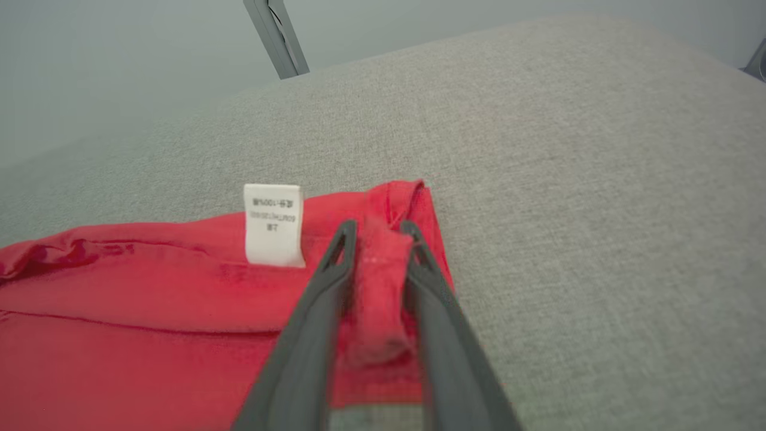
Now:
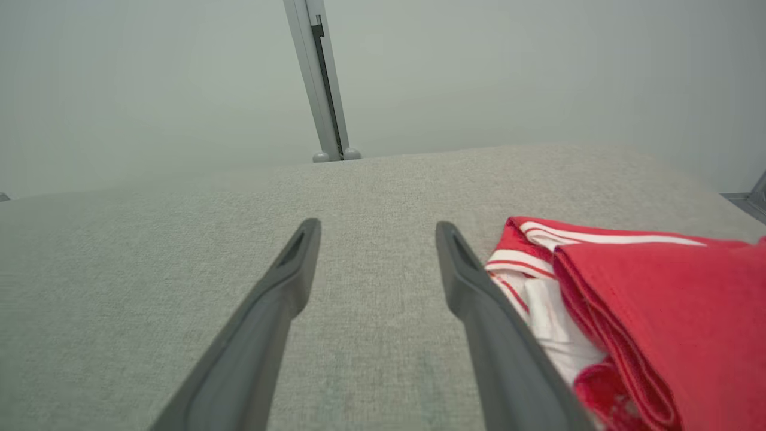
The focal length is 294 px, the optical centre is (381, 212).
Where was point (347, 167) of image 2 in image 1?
[289, 81]
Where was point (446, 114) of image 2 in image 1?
[408, 16]
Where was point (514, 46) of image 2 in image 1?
out of view
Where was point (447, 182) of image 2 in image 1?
[392, 75]
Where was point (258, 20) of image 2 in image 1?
out of view
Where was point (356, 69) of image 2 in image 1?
out of view
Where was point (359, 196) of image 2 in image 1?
[296, 105]
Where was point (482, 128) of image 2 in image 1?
[450, 28]
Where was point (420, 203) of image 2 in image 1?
[361, 100]
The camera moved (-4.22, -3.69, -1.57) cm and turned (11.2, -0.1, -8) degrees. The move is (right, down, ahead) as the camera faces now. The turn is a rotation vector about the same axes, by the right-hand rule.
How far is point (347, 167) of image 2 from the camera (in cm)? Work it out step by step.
Match in image 1: (289, 81)
Lens distortion: small
With the camera's turn undone = (289, 81) rotated by (-11.2, 0.1, 8) degrees = (310, 135)
Parallax in x = 310 − 347 = -37 px
Pixels from centre = 310 − 381 = -71 px
Depth = (focal length × move right − pixels from centre × move ahead) ÷ parallax = (294 × (-4.22) − (-71) × (-1.57)) ÷ (-37) = (-1240.68 − 111.47) ÷ (-37) = -1352.15 ÷ (-37) = 36.5 cm
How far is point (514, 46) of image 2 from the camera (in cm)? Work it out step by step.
Match in image 1: out of view, so can't triangulate
Estimated depth ≈ 52.3 cm
